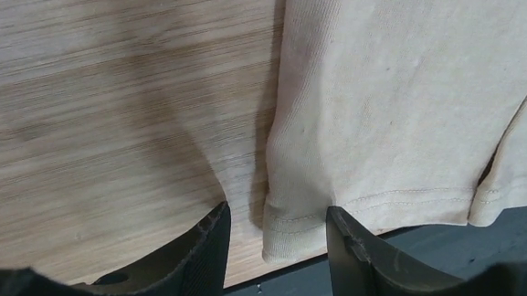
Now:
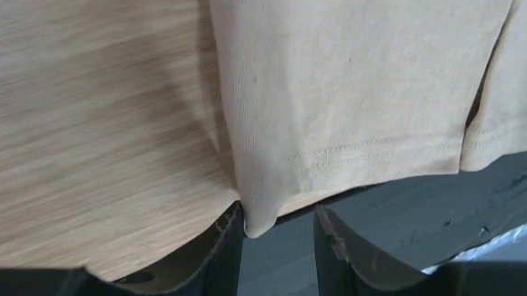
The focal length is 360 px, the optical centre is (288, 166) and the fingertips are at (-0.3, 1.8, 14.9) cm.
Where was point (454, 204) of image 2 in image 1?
[481, 244]
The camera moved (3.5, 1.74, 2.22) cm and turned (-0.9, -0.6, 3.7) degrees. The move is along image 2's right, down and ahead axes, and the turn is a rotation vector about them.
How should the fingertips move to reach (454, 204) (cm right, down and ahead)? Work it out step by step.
Match in image 1: (481, 244)
Lens distortion: small
Without the rotation = (481, 244) rotated by (0.9, 0.6, -3.7) degrees = (490, 226)
Disparity in x = 490 - 454 = 36 px
Pixels from centre = 490 - 288 = 202 px
Depth = (focal length × move right - pixels from centre × move ahead) / disparity = (360 × 3.5 - 202 × 2.22) / 36 = (1260 - 448.44) / 36 = 811.56 / 36 = 22.5 cm
Right of the camera = (x - centre x) × depth / focal length = (454 - 288) × 22.5 / 360 = 10.4 cm
Down from the camera = (y - centre y) × depth / focal length = (204 - 166) × 22.5 / 360 = 2.4 cm
From the fingertips = (right, down, depth) - fingertips = (10.4, 2.4, 22.5) - (-0.3, 1.8, 14.9) = (10.7, 0.6, 7.6) cm
Would the fingertips close on that exact spot? no
